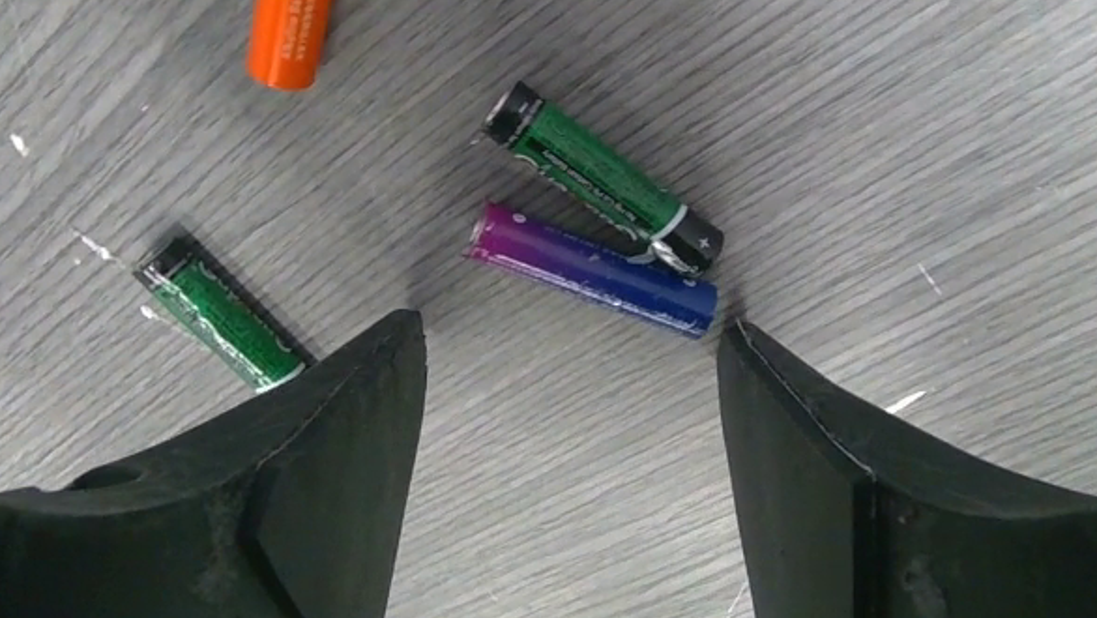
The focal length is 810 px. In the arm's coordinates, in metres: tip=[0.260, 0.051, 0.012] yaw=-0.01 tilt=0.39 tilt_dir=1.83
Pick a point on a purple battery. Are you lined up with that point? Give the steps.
Purple battery: pixel (519, 244)
Where the gripper would land: (572, 329)
Error right in the image ≈ -0.008 m
Error up in the image ≈ 0.022 m
Image right, in the arm's axes = (cos(yaw), sin(yaw)) = (cos(-0.01), sin(-0.01)) = (1.000, -0.010)
Image up, in the arm's axes = (-sin(yaw), cos(yaw)) = (0.010, 1.000)
Move = error right · image right + error up · image up = -0.008 · (1.000, -0.010) + 0.022 · (0.010, 1.000) = (-0.008, 0.022) m
Target = tip + move = (0.260, 0.051) + (-0.008, 0.022) = (0.252, 0.073) m
Length of the move = √((-0.008)² + 0.022²) = 0.023 m
Lined up (within 0.02 m)? 0.023 ≥ 0.02, so no
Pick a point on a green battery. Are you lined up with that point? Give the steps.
Green battery: pixel (530, 128)
Where the gripper would land: (572, 329)
Error right in the image ≈ -0.004 m
Error up in the image ≈ 0.044 m
Image right, in the arm's axes = (cos(yaw), sin(yaw)) = (cos(-0.01), sin(-0.01)) = (1.000, -0.010)
Image up, in the arm's axes = (-sin(yaw), cos(yaw)) = (0.010, 1.000)
Move = error right · image right + error up · image up = -0.004 · (1.000, -0.010) + 0.044 · (0.010, 1.000) = (-0.004, 0.044) m
Target = tip + move = (0.260, 0.051) + (-0.004, 0.044) = (0.256, 0.095) m
Length of the move = √((-0.004)² + 0.044²) = 0.044 m
Lined up (within 0.02 m)? 0.044 ≥ 0.02, so no
